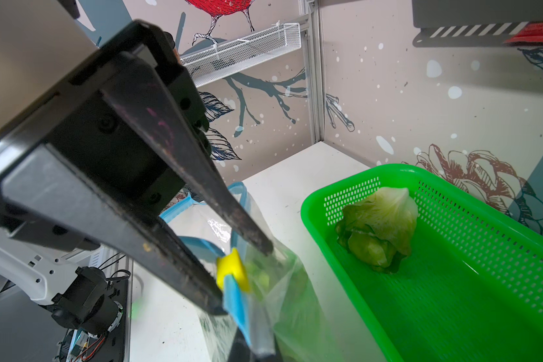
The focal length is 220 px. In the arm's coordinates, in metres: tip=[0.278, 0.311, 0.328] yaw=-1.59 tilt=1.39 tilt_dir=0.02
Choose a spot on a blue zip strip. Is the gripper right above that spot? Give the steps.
Blue zip strip: at (234, 303)
Where the gripper would land: below the picture
Offset right in the picture ≈ -0.001 m
Offset up in the picture ≈ -0.008 m (measured parallel to the ground, though from here the point appears above the landing spot)
Picture right, in the arm's axes = (cos(yaw), sin(yaw)) = (cos(-1.59), sin(-1.59)) = (-0.019, -1.000)
Picture up, in the arm's axes = (-sin(yaw), cos(yaw)) = (1.000, -0.019)
Move = offset right · picture right + offset up · picture up = -0.001 · (-0.019, -1.000) + (-0.008) · (1.000, -0.019) = (-0.008, 0.001) m
New position = tip + move = (0.278, 0.311) + (-0.008, 0.001) = (0.270, 0.312) m
Distance to move = √((-0.008)² + 0.001²) = 0.008 m
Lined up (within 0.02 m)? 0.008 < 0.02, so yes
